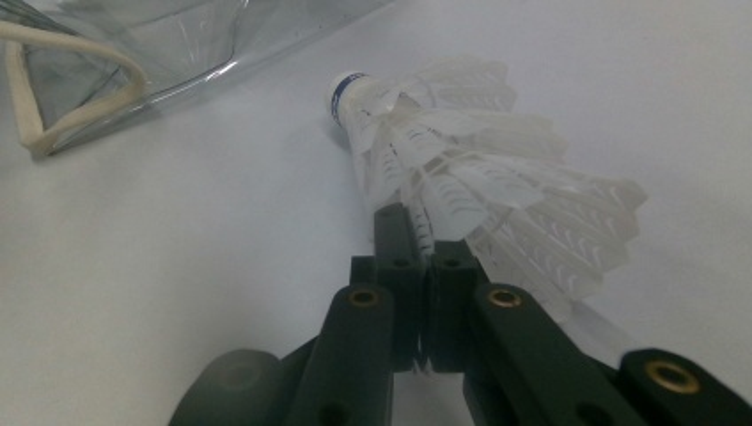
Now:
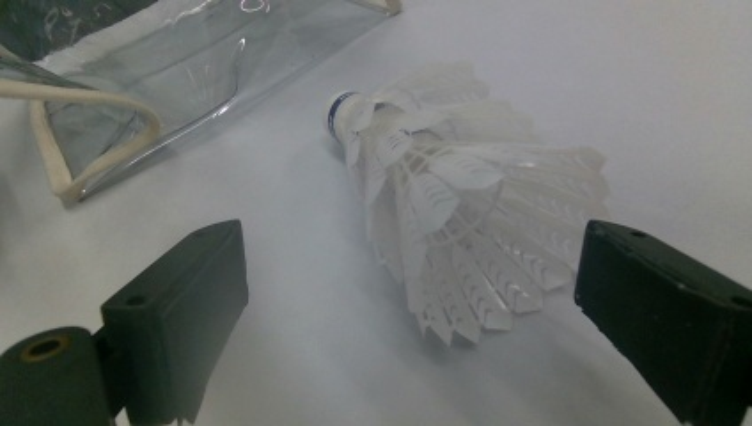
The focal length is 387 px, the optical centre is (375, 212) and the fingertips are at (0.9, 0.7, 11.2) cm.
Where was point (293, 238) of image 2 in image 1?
[280, 226]
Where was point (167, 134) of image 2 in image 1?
[153, 93]
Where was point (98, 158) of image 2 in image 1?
[75, 110]
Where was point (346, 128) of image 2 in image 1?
[354, 113]
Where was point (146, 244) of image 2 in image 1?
[117, 212]
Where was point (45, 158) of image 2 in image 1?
[15, 103]
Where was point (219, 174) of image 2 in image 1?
[205, 145]
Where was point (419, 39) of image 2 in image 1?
[437, 23]
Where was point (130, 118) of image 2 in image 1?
[114, 69]
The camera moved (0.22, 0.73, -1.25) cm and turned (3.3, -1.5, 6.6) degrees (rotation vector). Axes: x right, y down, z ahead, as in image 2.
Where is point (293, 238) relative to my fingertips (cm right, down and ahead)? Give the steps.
Same point in image 1: (280, 226)
Lens distortion: small
Corrected for the turn = (280, 226) rotated by (-3.3, 1.5, -6.6) degrees = (294, 258)
Shift in y = 258 - 238 = 20 px
Pixels from centre = 258 - 212 = 46 px
Depth = (focal length · move down - pixels from centre · move ahead) / shift = (387 · 0.73 - 46 · (-1.25)) / 20 = (282.51 - (-57.5)) / 20 = 340.01 / 20 = 17.0 cm
Right of the camera = (x - centre x) · depth / focal length = (293 - 375) · 17.0 / 387 = -3.6 cm
Down from the camera = (y - centre y) · depth / focal length = (238 - 212) · 17.0 / 387 = 1.1 cm
Offset = (right, down, depth) - fingertips = (-3.6, 1.1, 17.0) - (0.9, 0.7, 11.2) = (-4.5, 0.4, 5.8) cm
Is that point where the fingertips would close? no
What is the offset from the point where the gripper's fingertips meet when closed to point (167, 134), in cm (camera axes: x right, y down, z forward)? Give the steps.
Same point in image 1: (153, 93)
Lens distortion: small
Corrected for the turn = (153, 93) rotated by (-3.3, 1.5, -6.6) degrees = (159, 143)
Shift in y = 143 - 134 = 9 px, too small to triangulate
Estimated depth ≈ 22.7 cm
Right of the camera = (x - centre x) · depth / focal length = (167 - 375) · 22.7 / 387 = -12.2 cm
Down from the camera = (y - centre y) · depth / focal length = (134 - 212) · 22.7 / 387 = -4.6 cm
Offset = (right, down, depth) - fingertips = (-12.2, -4.6, 22.7) - (0.9, 0.7, 11.2) = (-13.1, -5.3, 11.5) cm
Is that point where the fingertips would close? no
